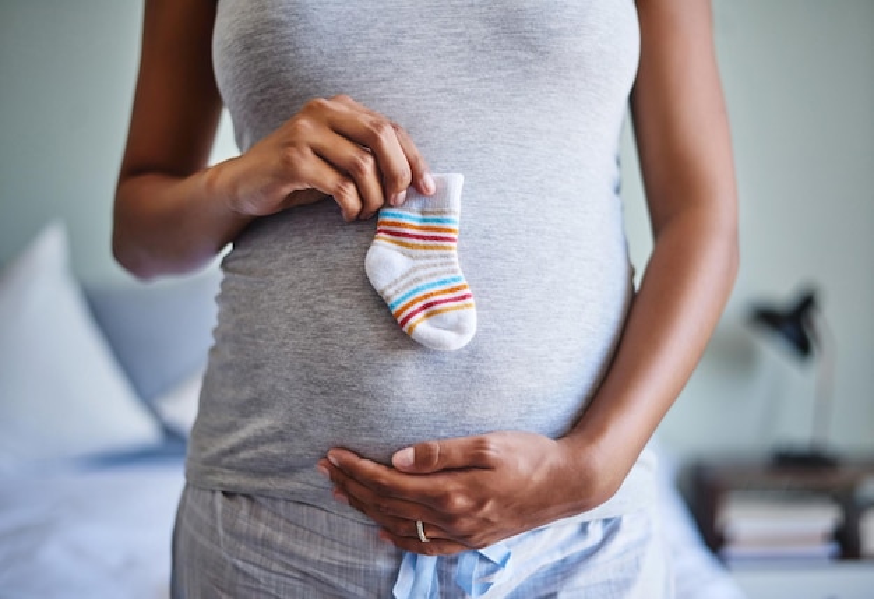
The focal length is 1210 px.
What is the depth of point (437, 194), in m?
0.788
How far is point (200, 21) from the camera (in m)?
0.888
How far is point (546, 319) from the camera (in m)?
0.796
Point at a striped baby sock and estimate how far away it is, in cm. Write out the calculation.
Pixel: (425, 267)
Endpoints: (412, 189), (434, 348)
Span in pixels = √((434 - 412)² + (348 - 189)²) = 161 px
Physical span ≈ 10.5 cm
Depth = focal length × physical span / span in pixels = 1210 × 10.5 / 161 = 78.9 cm
